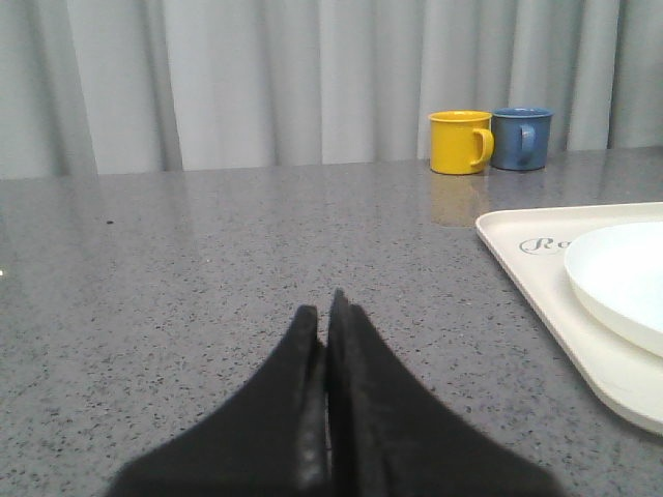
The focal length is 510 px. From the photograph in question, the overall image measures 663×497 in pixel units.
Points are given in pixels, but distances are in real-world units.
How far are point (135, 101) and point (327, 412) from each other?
0.68 m

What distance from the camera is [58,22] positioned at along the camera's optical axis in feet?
2.18

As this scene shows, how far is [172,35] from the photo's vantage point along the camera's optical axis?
0.66 meters

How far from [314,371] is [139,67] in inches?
26.74

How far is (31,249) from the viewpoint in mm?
468

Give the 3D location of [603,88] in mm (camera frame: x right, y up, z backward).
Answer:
(363, 184, -687)

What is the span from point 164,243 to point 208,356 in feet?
0.65

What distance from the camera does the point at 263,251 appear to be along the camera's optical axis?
0.43 m

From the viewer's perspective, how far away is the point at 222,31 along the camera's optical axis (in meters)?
0.66

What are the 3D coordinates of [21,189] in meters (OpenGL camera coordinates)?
(-0.411, 0.047, -0.677)

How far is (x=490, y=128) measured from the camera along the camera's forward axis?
2.048 ft

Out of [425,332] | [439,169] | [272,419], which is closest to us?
[272,419]

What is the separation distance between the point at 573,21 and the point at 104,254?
632mm

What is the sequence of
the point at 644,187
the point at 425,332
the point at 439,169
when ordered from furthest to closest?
the point at 439,169
the point at 644,187
the point at 425,332

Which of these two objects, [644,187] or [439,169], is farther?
[439,169]

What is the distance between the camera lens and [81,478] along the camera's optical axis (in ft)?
0.69

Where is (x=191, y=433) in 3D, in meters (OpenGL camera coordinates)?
(-0.017, -0.026, -0.063)

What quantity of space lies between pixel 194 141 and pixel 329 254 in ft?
1.24

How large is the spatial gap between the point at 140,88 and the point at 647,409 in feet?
2.17

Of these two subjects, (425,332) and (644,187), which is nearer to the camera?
(425,332)

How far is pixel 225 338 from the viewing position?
306 millimetres

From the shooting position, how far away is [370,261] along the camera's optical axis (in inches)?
15.66

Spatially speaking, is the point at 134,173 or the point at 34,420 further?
the point at 134,173
